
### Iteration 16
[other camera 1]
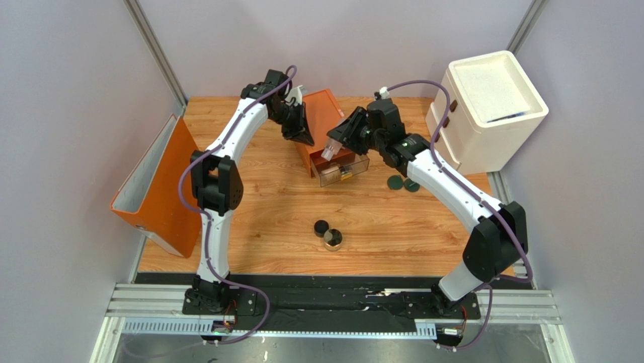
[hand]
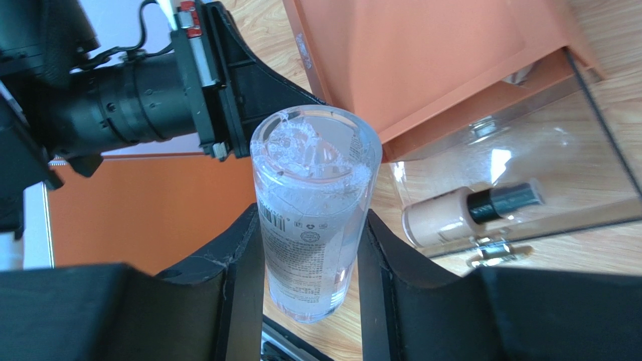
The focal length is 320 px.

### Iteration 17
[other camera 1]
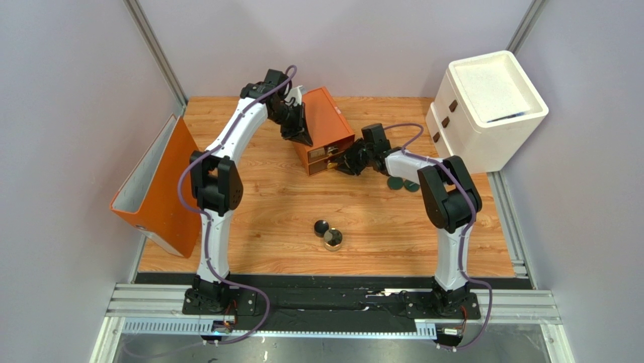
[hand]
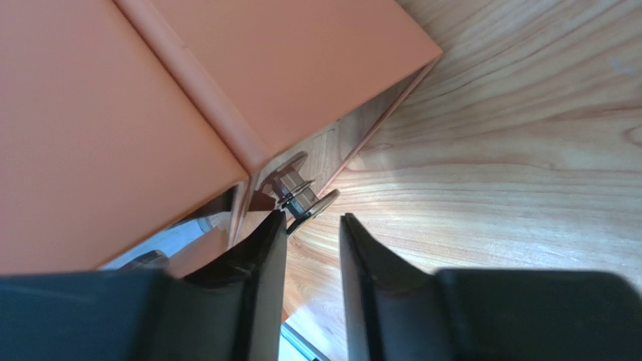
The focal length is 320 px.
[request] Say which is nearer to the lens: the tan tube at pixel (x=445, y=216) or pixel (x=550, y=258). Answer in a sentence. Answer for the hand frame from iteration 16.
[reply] Of the tan tube at pixel (x=445, y=216) and pixel (x=550, y=258), the lower depth value goes to the tan tube at pixel (x=445, y=216).
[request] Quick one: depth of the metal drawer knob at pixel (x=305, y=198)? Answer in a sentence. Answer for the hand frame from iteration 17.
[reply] The metal drawer knob at pixel (x=305, y=198) sits 13.4 cm from the camera.
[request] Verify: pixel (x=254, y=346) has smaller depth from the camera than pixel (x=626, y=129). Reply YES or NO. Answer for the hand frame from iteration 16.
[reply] YES
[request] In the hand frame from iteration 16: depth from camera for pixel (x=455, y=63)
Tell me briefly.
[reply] The camera is separated from pixel (x=455, y=63) by 18.9 cm.
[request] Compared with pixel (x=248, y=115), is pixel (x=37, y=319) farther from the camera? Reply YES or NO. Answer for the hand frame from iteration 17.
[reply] NO
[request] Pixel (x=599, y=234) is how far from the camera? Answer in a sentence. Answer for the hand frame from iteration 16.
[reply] Seen from the camera, pixel (x=599, y=234) lies at a depth of 25.9 cm.
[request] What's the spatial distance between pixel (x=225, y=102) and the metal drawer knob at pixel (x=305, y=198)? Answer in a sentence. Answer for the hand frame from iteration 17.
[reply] The metal drawer knob at pixel (x=305, y=198) lies at a distance from pixel (x=225, y=102) of about 7.2 cm.
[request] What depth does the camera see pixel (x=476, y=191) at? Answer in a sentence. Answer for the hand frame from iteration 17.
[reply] Seen from the camera, pixel (x=476, y=191) lies at a depth of 12.2 cm.
